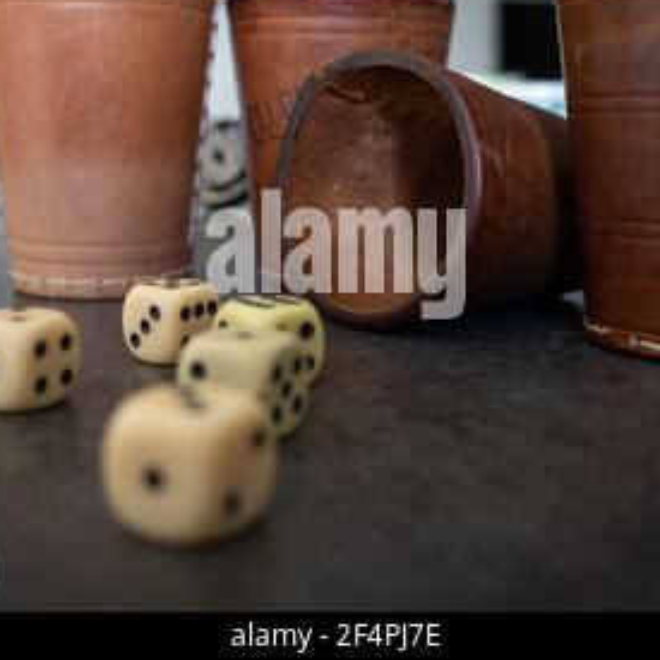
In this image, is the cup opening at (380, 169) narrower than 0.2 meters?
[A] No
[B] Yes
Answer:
B
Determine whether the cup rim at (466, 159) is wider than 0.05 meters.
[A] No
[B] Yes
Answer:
B
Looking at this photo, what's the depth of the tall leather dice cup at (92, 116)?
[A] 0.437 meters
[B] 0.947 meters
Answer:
A
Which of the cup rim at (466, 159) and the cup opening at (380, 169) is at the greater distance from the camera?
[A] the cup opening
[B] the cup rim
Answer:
A
